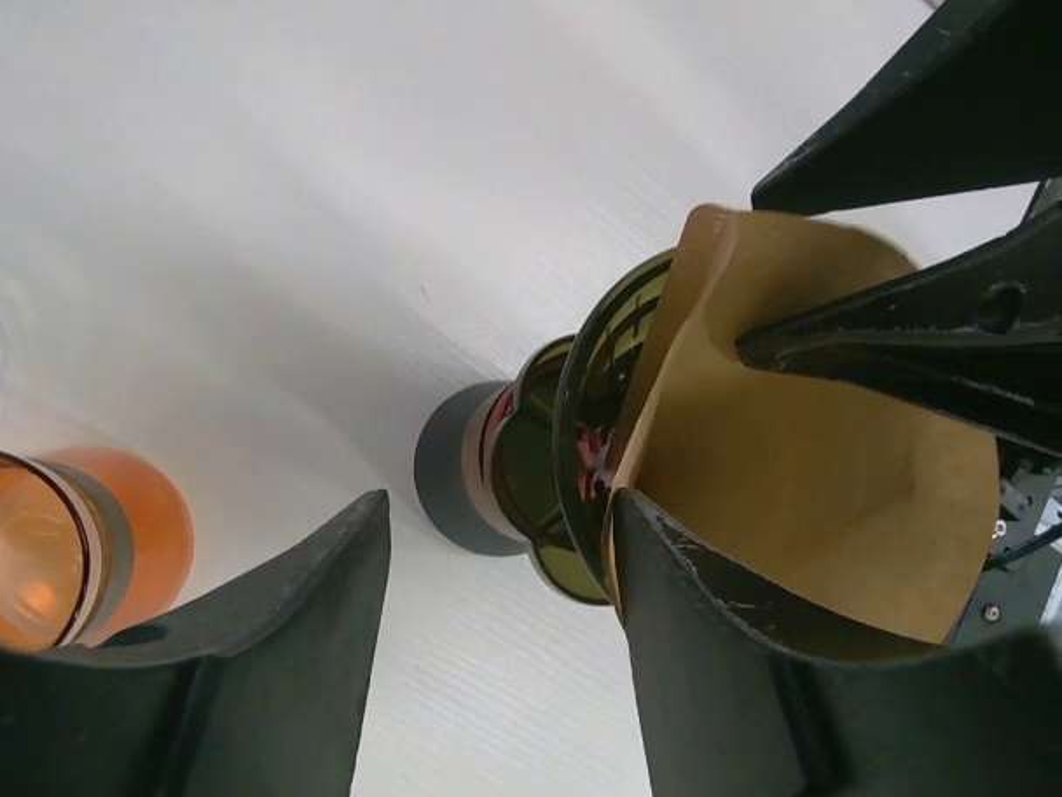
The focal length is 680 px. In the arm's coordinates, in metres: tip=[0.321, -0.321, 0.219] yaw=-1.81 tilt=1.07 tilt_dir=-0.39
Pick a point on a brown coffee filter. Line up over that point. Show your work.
Brown coffee filter: pixel (846, 493)
Going straight down, the gripper lands at: (398, 527)
Error right in the picture ≈ 0.095 m
Error up in the picture ≈ 0.004 m
Picture right, in the arm's axes = (cos(yaw), sin(yaw)) = (cos(-1.81), sin(-1.81)) = (-0.237, -0.972)
Picture up, in the arm's axes = (-sin(yaw), cos(yaw)) = (0.972, -0.237)
Move = error right × picture right + error up × picture up = 0.095 × (-0.237, -0.972) + 0.004 × (0.972, -0.237) = (-0.019, -0.093) m
New position = tip + move = (0.321, -0.321) + (-0.019, -0.093) = (0.302, -0.414) m
Length of the move = √((-0.019)² + (-0.093)²) = 0.095 m
Lined up before the move (within 0.02 m)? 0.095 ≥ 0.02, so no
